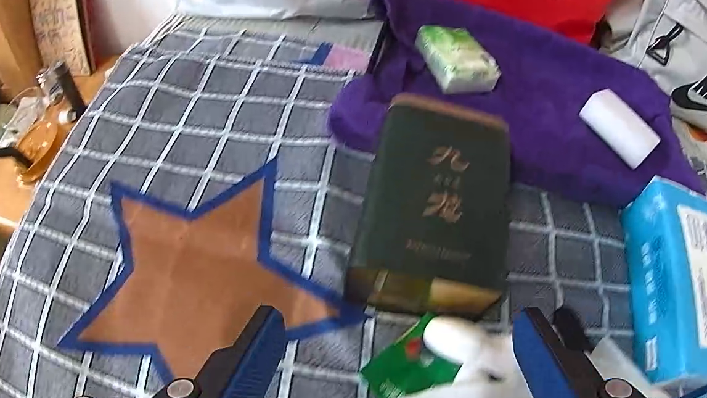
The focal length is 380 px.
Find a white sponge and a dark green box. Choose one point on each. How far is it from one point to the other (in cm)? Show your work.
White sponge: at (619, 123), depth: about 31.6 cm
Dark green box: at (436, 205), depth: about 19.0 cm
Offset in the image plane: about 21.2 cm
Depth offset = 31.6 - 19.0 = 12.6 cm
Total distance = sqrt(offset in the image plane^2 + depth offset^2) = sqrt(21.2^2 + 12.6^2) = 24.7 cm
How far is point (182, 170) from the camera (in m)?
0.239
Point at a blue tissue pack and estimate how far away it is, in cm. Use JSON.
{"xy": [683, 273], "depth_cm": 20.8}
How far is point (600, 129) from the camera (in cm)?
32.9
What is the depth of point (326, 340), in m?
0.205
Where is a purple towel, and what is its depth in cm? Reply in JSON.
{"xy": [535, 81], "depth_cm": 36.0}
